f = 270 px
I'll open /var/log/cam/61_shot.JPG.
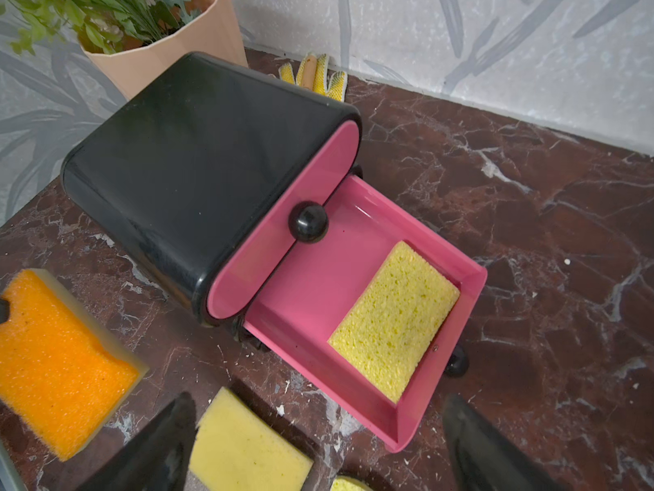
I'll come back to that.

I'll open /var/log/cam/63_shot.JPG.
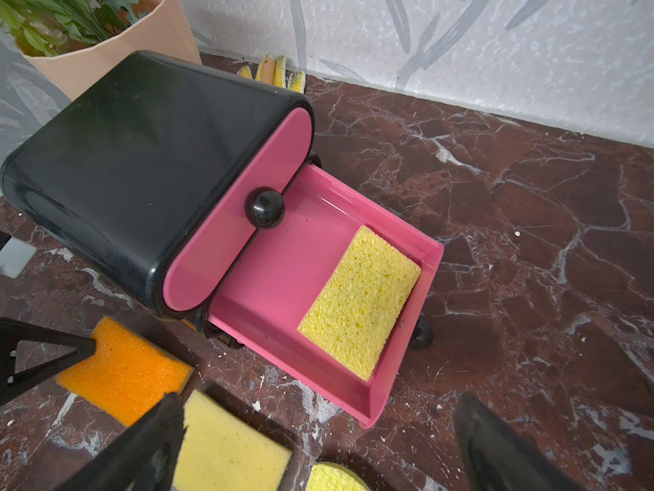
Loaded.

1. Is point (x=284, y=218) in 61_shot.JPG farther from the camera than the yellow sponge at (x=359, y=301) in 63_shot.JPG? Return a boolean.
false
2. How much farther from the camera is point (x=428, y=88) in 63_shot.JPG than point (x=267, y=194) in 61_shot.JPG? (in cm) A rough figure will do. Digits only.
30
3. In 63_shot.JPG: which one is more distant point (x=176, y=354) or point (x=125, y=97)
point (x=176, y=354)
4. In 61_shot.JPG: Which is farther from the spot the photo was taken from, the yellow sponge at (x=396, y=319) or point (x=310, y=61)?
point (x=310, y=61)
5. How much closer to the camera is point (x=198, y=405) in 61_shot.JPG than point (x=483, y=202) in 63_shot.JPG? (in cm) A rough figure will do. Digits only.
7
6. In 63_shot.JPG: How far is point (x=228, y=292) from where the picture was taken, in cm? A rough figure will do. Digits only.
26
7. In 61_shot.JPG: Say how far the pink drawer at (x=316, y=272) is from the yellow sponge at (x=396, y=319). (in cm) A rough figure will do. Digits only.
9
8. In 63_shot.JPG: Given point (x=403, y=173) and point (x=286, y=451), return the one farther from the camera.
point (x=403, y=173)
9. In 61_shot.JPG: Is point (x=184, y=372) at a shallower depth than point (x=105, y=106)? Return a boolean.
true
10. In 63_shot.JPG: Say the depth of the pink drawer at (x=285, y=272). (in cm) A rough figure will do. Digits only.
28
